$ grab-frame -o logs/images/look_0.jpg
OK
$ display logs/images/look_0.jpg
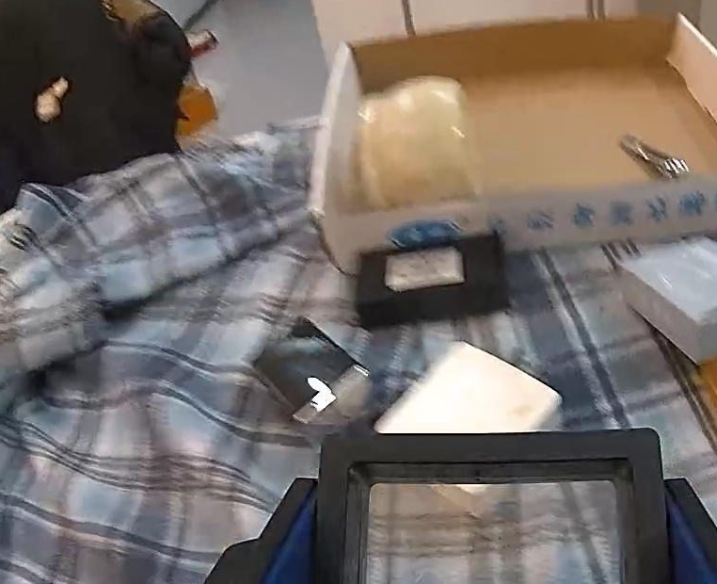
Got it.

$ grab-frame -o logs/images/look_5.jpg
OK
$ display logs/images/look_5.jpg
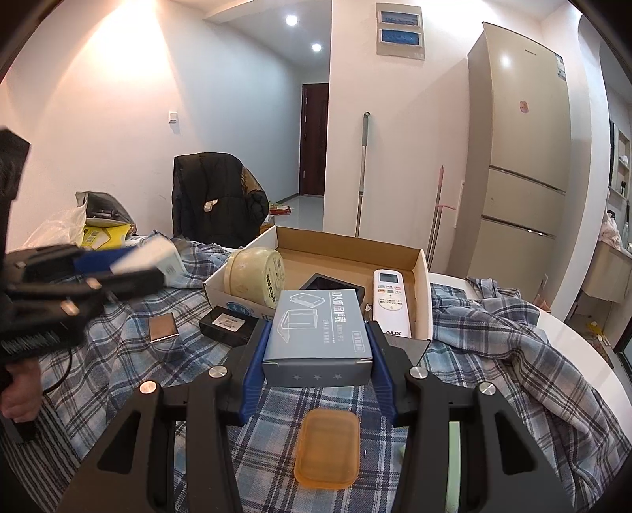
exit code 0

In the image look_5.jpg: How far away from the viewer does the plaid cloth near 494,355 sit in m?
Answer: 0.194
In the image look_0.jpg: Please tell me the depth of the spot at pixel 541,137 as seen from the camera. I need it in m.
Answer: 0.326
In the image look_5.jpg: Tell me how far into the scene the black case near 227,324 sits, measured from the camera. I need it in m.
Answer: 0.228
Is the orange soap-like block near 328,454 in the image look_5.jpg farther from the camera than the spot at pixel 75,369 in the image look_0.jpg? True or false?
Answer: False.
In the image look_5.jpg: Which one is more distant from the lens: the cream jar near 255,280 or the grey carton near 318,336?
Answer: cream jar
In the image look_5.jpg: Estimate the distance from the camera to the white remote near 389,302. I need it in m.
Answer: 0.268
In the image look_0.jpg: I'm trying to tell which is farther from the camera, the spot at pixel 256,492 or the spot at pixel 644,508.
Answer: spot at pixel 256,492
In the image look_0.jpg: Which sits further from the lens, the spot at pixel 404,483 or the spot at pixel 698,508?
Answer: spot at pixel 404,483
